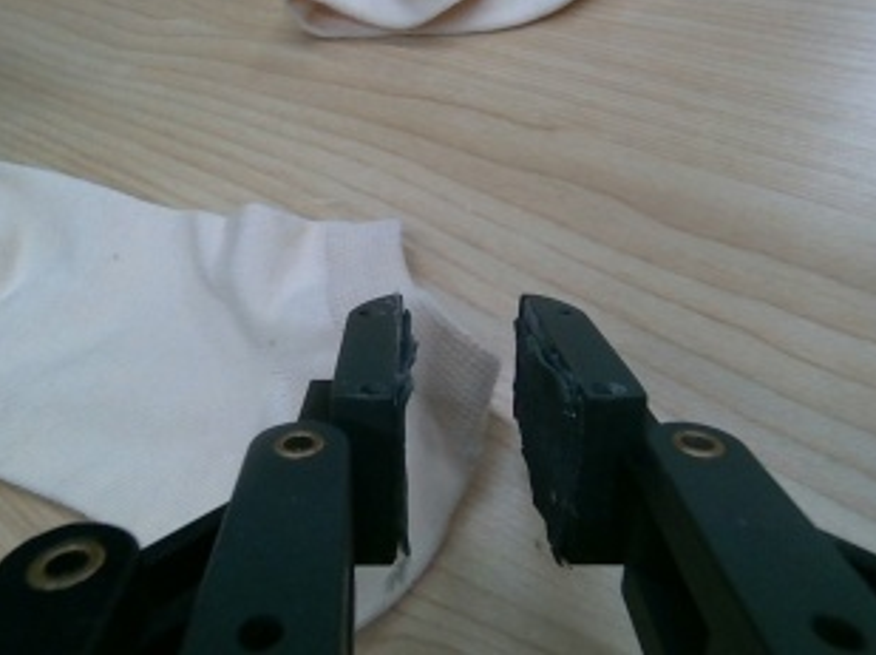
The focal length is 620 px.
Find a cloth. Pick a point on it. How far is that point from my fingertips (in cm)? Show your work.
Where the fingertips would meet: at (461, 350), depth ≈ 11.2 cm
Cloth: at (75, 333), depth ≈ 15.7 cm
Forward = object depth - fingertip depth = 15.7 - 11.2 = 4.5 cm
Right of the fingertips ≈ -9.5 cm
Down from the fingertips ≈ -0.2 cm
Distance = √(forward² + right² + down²) = √(4.5² + (-9.5)² + (-0.2)²) = 10.5 cm
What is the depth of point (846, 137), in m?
0.147
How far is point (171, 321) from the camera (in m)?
0.153
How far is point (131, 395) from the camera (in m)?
0.145
